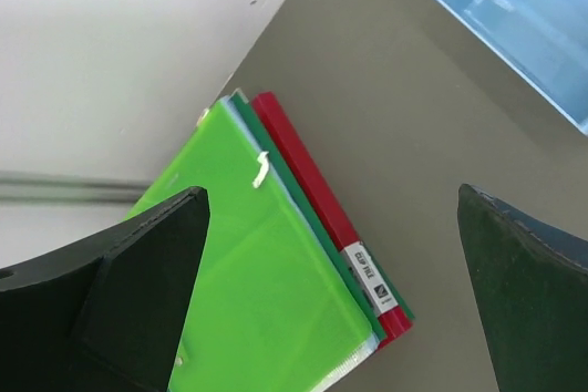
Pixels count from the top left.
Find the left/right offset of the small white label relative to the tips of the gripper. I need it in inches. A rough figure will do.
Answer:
1 to the right
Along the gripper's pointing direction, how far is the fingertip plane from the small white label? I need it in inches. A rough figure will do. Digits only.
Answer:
4
